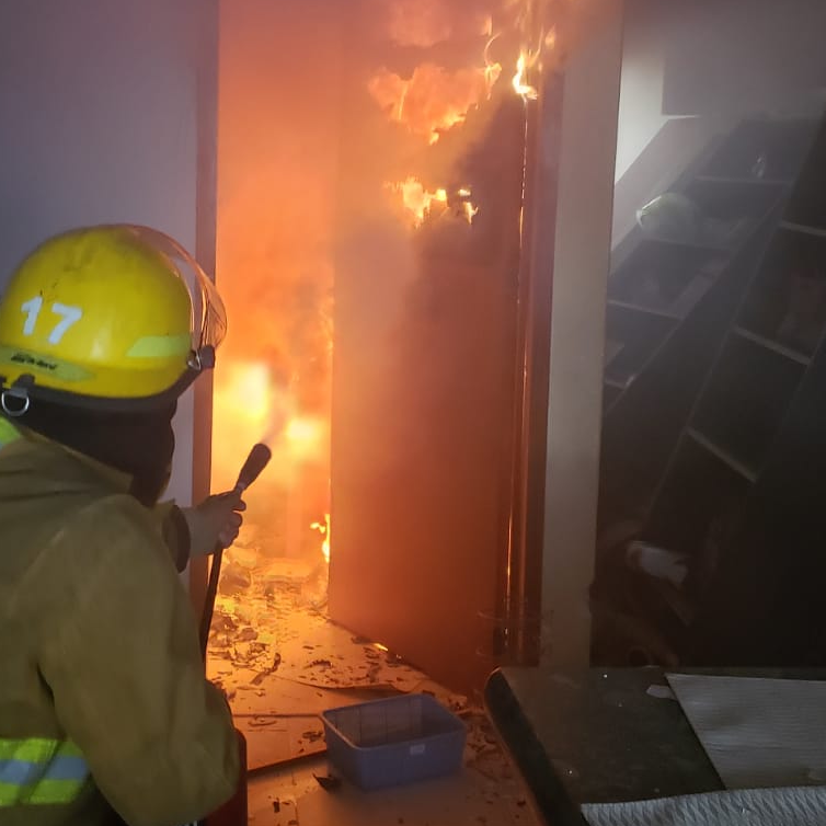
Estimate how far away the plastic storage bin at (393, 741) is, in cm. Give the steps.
Edge pixels: (326, 751), (465, 729)
Actual size ~ 34.7 cm
Size in pixels = sqrt((465 - 326)**2 + (751 - 729)**2) = 141 px
Focal length ~ 1130 px
Distance = focal length * actual size / size in pixels = 1130 * 34.7 / 141 = 278.1 cm
